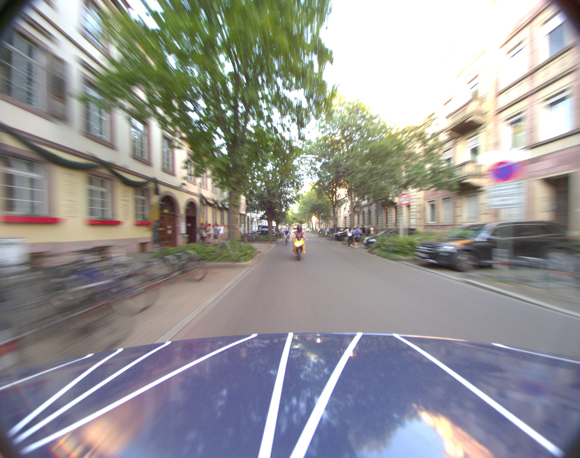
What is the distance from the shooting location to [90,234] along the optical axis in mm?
8459

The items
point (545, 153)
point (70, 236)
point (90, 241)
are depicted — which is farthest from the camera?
point (545, 153)

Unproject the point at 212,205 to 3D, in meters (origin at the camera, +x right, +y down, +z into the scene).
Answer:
(-7.91, -2.57, 20.58)

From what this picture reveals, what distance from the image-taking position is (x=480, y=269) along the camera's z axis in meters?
6.69

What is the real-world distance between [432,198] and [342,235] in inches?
390

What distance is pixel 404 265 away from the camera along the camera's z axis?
8.95 m

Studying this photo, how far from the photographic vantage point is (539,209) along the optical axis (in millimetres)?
9451

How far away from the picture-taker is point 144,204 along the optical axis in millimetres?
11788

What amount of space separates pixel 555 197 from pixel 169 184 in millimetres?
20978

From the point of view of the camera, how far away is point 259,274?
760 cm

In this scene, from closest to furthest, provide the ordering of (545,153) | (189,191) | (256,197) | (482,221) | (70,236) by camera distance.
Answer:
(70,236)
(545,153)
(482,221)
(189,191)
(256,197)

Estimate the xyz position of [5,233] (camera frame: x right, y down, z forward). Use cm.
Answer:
(-840, 8, 599)

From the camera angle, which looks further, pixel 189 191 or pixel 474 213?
pixel 189 191

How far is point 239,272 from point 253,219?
35.0 meters

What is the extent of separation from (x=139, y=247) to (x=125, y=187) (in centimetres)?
339

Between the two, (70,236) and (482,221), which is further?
(482,221)

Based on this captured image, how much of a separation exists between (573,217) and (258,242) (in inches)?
771

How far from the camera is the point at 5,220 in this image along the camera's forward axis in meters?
6.11

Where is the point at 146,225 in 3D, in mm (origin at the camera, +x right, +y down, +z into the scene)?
(-8071, -317, 11355)

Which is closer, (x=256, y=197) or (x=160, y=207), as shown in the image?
(x=160, y=207)

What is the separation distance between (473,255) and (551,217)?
22.0 feet

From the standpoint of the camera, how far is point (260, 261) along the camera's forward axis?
10.7 metres

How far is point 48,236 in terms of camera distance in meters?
7.05
